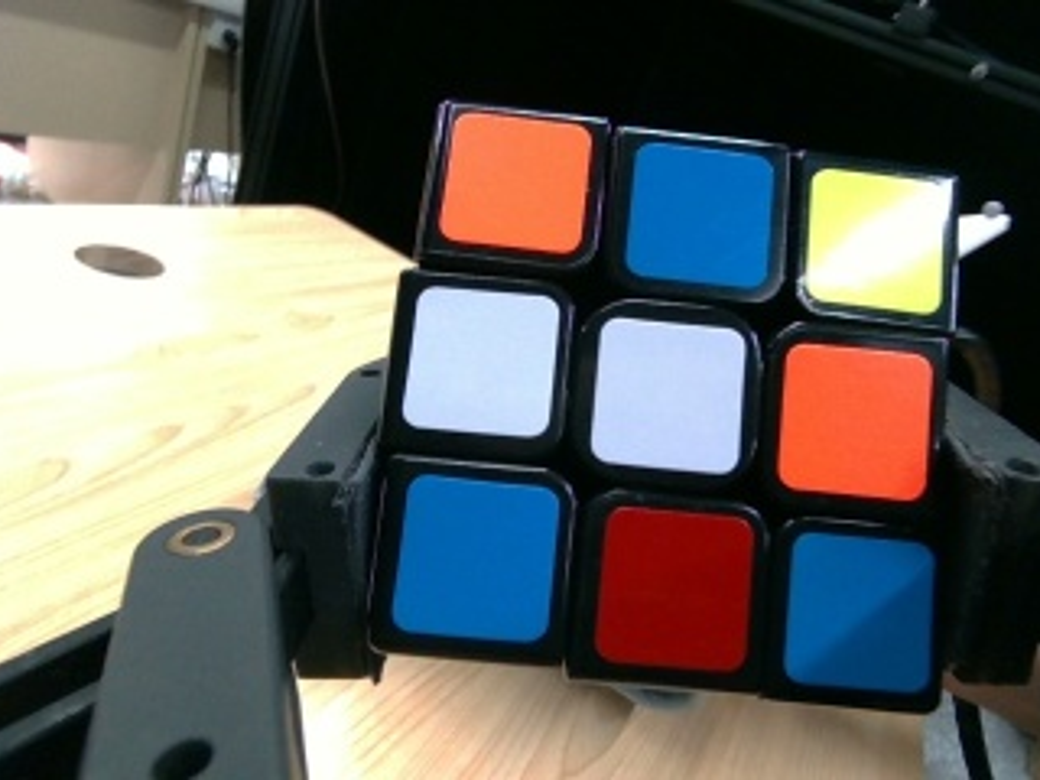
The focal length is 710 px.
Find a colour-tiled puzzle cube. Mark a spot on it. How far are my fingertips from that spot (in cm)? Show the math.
Where the fingertips would meet: pixel (621, 436), depth ≈ 11.4 cm
Colour-tiled puzzle cube: pixel (674, 307), depth ≈ 8.2 cm
Forward = object depth - fingertip depth = 8.2 - 11.4 = -3.2 cm
Right of the fingertips ≈ 0.3 cm
Down from the fingertips ≈ -1.7 cm
Straight-line distance = √(forward² + right² + down²) = √((-3.2)² + 0.3² + (-1.7)²) = 3.6 cm
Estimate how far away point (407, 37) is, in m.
1.368
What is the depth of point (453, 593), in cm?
7.9
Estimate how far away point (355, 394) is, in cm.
9.5
